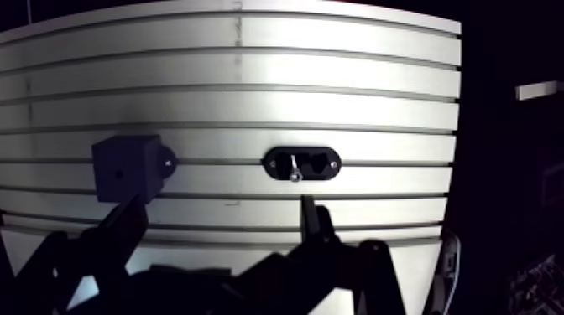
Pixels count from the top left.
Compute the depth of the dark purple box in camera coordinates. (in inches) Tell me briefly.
Around 14.0 inches.
